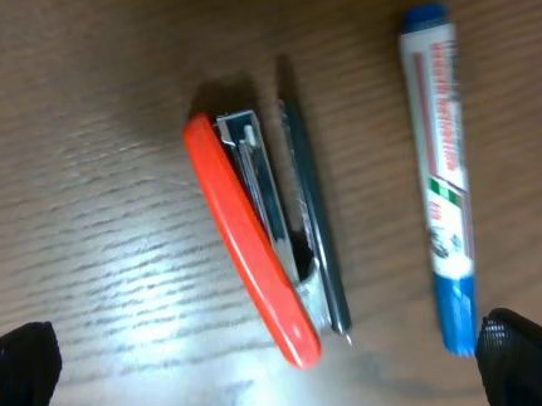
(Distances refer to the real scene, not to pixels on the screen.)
the spot at (16, 62)–the spot at (288, 289) distance = 0.13 m
measured depth of the spot at (428, 345) = 0.19 m
measured distance the spot at (136, 153) to the spot at (406, 332) = 0.14 m
the spot at (406, 332) behind the spot at (288, 289) (depth) = 0.04 m
